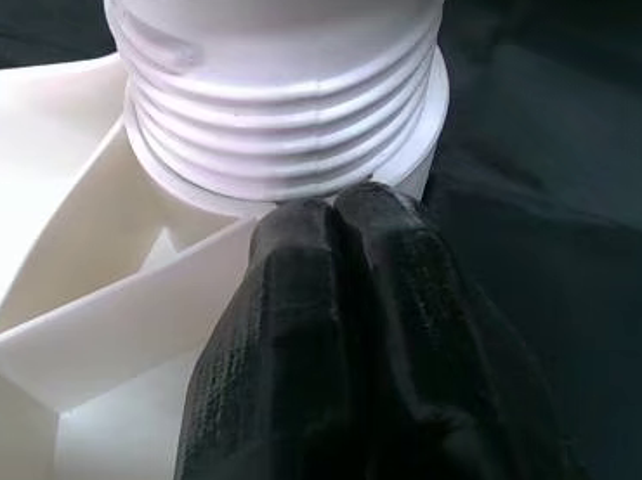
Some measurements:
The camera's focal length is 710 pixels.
**Question:** How far apart, point to point, are pixel column 65, row 441 and pixel column 474, row 350 (inches)?
**Answer:** 3.8 inches

**Question:** Along the viewing direction, how far away is pixel column 65, row 441 (inches)?
**Answer:** 5.2 inches

**Question:** Taking pixel column 281, row 28 as the closer one, how much farther is pixel column 615, row 116 (inches)?
**Answer:** 2.4 inches

